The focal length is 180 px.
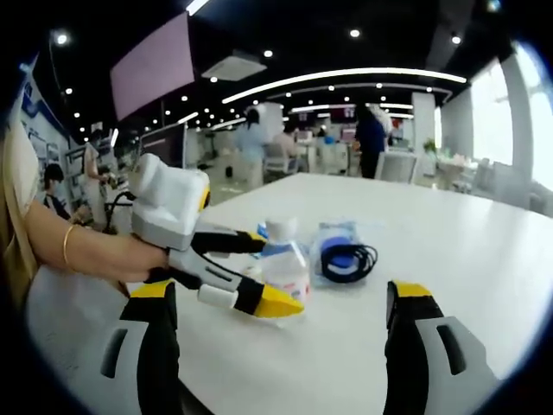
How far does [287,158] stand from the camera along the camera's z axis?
3.09 m

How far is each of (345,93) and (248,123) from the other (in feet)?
12.65

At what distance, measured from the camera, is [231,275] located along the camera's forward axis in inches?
5.76

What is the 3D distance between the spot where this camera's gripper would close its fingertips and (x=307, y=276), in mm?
74

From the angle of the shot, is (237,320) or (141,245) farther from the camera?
(237,320)

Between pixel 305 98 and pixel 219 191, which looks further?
pixel 305 98

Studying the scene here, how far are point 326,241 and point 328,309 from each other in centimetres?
18.9

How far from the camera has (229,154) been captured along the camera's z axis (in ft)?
16.59

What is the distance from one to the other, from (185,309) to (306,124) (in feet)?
11.98

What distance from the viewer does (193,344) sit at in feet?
0.61

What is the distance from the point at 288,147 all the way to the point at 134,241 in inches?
122.83

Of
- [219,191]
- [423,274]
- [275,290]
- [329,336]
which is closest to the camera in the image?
[275,290]

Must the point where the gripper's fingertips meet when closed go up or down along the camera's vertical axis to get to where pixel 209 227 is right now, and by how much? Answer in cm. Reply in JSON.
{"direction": "up", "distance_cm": 2.6}

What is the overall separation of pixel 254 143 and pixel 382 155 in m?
2.10

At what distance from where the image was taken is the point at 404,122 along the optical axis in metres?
4.13

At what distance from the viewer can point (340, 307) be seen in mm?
249

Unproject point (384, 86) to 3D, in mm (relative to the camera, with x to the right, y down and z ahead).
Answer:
(2990, -3363, 3846)

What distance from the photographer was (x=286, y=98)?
5.21m

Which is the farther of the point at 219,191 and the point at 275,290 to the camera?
the point at 219,191

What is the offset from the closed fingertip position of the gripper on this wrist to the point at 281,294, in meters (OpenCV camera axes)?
(-0.010, 0.026, 0.022)

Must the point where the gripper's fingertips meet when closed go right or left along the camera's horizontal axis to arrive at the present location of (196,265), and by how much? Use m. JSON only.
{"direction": "left", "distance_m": 0.081}

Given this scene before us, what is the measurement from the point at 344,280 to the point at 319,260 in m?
0.08

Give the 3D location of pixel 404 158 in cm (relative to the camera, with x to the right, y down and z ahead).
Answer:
(112.0, -40.5, 133.5)

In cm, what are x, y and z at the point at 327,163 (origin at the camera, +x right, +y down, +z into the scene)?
(107.2, -91.3, 403.1)

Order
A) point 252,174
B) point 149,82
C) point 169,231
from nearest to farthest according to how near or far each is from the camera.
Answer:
point 169,231 < point 149,82 < point 252,174

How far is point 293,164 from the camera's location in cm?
325.0

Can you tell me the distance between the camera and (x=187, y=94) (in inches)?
153.86
